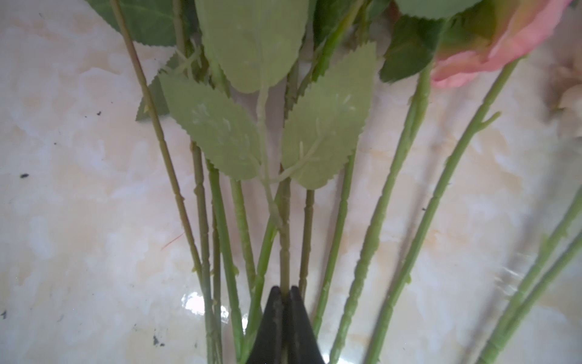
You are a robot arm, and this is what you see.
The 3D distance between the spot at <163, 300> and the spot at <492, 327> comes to 0.209 m.
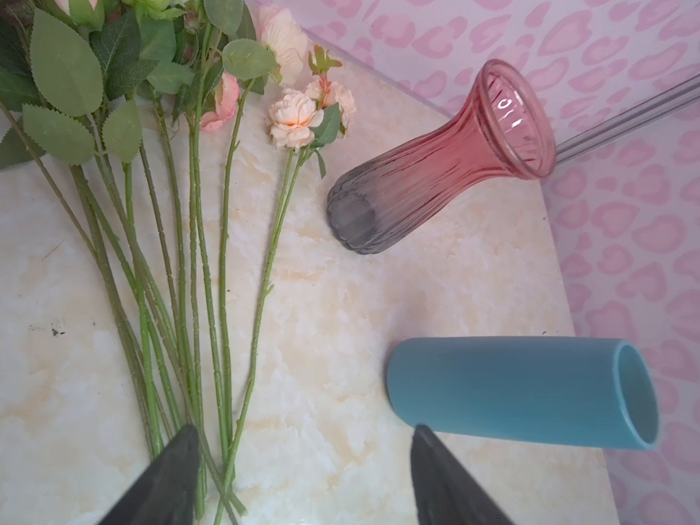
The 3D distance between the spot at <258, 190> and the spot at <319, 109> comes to 0.119 m.
